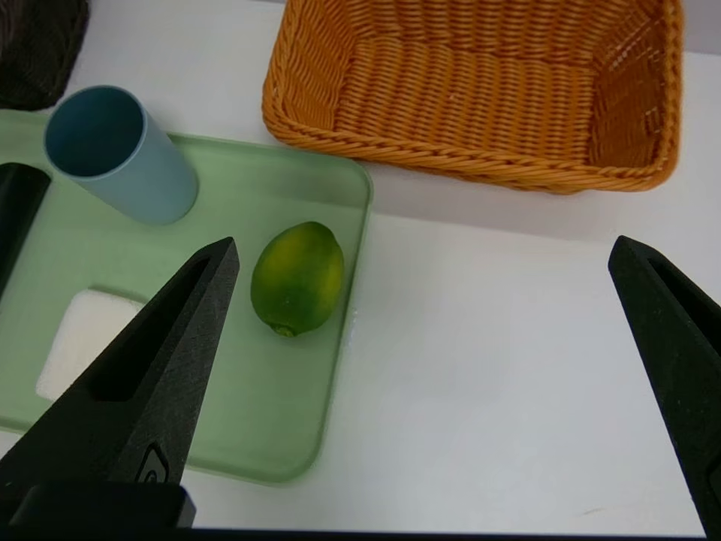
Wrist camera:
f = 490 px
- Quick sanity check: the lime located at <297, 276> more than 60 centimeters out from the camera?
- nope
- What's the camera's distance to the surface at <583, 57>, in centimetres?
- Seen from the camera, the surface at <583, 57> lies at a depth of 42.6 centimeters.
- Tell me the distance between the surface at <610, 195> and the lime located at <297, 276>. (in centimetres)
- A string stretched from the surface at <610, 195> to the lime located at <297, 276> would measure 27.7 centimeters.
